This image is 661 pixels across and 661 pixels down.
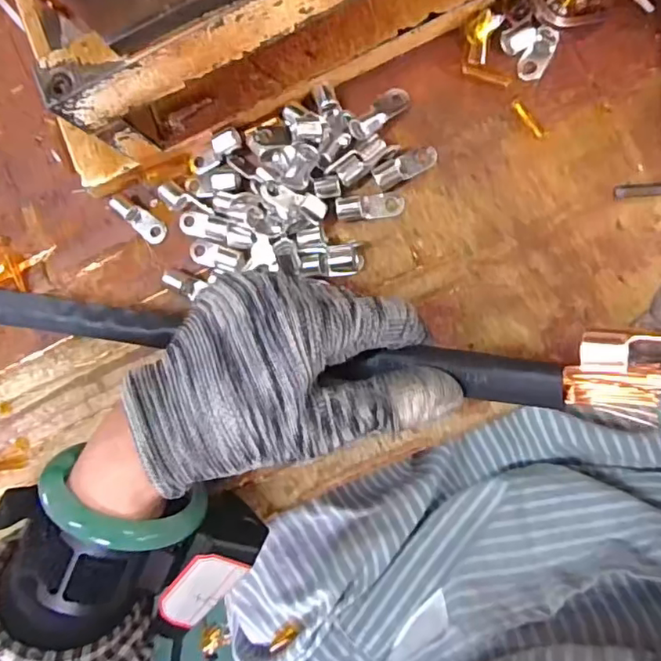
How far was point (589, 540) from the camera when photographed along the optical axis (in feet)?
1.17

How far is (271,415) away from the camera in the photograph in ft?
0.66

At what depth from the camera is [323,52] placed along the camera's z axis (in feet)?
0.88

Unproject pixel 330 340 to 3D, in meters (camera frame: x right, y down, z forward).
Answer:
(0.000, 0.003, 0.201)

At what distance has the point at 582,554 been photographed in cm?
35.2

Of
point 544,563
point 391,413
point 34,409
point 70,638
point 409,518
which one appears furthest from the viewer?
point 409,518

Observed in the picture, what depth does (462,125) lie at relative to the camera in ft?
0.89

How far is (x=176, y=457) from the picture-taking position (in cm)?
21.1

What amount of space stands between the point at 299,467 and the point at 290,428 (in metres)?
0.08

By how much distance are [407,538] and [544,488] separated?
0.323 ft

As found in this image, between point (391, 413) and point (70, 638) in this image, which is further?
point (70, 638)

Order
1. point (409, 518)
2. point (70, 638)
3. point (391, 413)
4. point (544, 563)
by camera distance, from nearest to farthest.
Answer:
1. point (391, 413)
2. point (70, 638)
3. point (544, 563)
4. point (409, 518)

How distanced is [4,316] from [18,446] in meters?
0.08

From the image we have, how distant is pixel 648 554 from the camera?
0.34 metres

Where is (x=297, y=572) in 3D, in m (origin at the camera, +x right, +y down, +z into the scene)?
(-0.023, 0.165, 0.386)

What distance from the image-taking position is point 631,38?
0.850 ft

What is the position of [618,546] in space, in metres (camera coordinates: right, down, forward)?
(0.177, 0.133, 0.348)

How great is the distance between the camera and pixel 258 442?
0.675 feet

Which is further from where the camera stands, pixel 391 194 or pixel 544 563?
pixel 544 563

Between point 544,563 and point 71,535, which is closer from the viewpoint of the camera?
point 71,535

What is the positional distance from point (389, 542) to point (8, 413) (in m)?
0.25

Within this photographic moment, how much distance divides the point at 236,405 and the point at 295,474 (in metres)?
0.09

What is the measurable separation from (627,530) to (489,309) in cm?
19.7
